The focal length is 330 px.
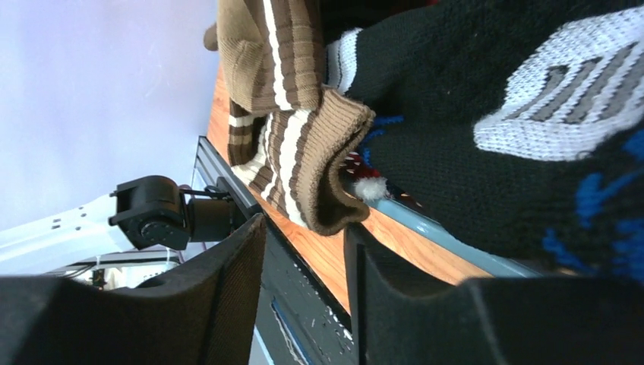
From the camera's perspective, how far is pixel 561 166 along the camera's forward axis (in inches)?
2.60

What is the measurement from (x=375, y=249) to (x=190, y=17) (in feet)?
2.236

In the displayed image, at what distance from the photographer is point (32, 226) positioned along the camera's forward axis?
381mm

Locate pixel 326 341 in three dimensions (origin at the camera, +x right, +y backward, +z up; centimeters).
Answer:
(0.6, -28.0, -13.8)

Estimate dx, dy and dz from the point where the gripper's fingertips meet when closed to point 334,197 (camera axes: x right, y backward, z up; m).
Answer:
(0.012, 0.022, 0.013)

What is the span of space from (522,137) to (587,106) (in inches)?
0.53

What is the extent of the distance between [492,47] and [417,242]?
0.147 m

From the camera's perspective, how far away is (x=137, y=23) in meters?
0.597

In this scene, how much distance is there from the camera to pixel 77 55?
1.888ft

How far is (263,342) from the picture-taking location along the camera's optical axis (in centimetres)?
38.2

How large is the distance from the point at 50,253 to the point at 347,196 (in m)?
0.411

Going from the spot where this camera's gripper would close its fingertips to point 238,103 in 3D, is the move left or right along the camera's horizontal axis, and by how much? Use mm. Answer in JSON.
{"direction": "left", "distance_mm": 35}

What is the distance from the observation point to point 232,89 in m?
0.165

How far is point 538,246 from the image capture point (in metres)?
0.064

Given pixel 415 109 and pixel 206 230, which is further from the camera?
pixel 206 230

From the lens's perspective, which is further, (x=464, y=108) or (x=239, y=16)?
(x=239, y=16)

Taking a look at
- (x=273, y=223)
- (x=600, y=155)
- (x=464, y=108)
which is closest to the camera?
(x=600, y=155)

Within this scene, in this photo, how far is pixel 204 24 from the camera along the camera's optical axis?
0.644 meters

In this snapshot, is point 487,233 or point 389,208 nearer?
point 487,233

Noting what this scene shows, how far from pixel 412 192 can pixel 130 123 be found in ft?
2.306

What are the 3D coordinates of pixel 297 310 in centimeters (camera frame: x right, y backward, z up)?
(-2.2, -32.4, -12.9)

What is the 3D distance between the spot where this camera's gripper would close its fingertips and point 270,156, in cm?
4.2

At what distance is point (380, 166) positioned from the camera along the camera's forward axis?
10.8cm

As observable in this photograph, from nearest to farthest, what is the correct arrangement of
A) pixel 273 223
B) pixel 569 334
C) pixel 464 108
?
pixel 569 334
pixel 464 108
pixel 273 223

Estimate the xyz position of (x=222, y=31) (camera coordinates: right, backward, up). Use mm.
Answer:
(-46, -157, 72)

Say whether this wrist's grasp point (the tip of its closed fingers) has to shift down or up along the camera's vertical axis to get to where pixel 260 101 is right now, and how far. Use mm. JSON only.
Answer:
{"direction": "up", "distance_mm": 58}

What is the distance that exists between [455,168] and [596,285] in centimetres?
5.6
